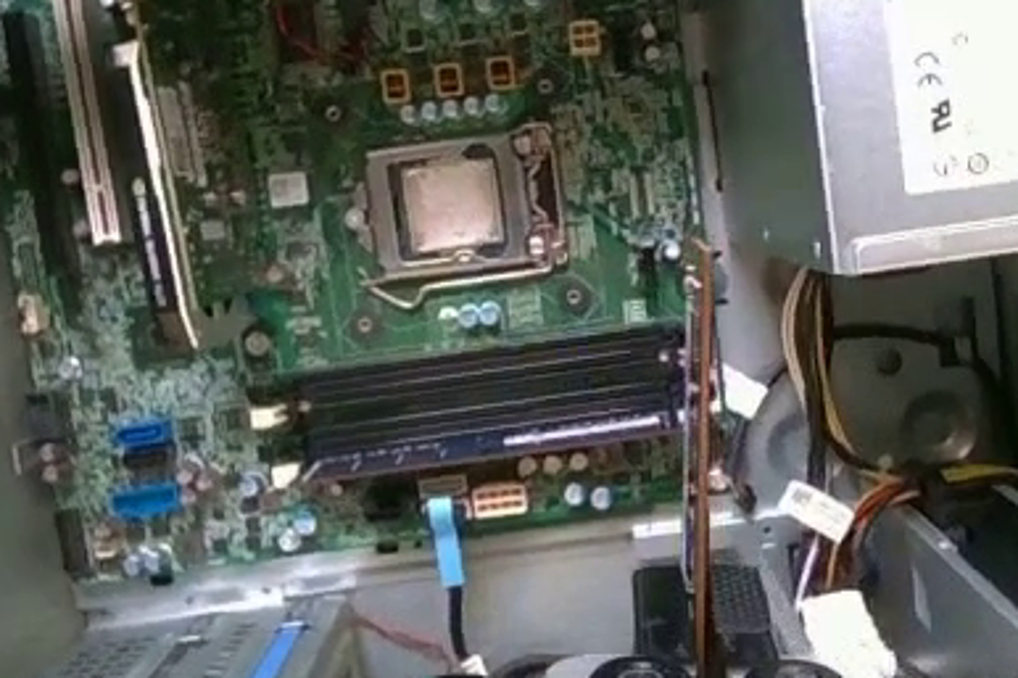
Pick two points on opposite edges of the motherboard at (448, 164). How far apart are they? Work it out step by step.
True size ~ 24.7 cm
Opposite edges: (0, 223), (695, 133)
Apparent size = sqrt((695 - 0)**2 + (223 - 133)**2) = 701 px
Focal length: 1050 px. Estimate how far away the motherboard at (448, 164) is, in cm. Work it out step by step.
Depth = focal length * true size / apparent size = 1050 * 24.7 / 701 = 37.0 cm
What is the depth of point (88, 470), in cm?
37.3
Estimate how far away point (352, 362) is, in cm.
37.1
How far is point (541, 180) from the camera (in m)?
0.369
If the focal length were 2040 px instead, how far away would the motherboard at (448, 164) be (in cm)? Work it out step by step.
Depth = focal length * true size / apparent size = 2040 * 24.7 / 701 = 71.9 cm
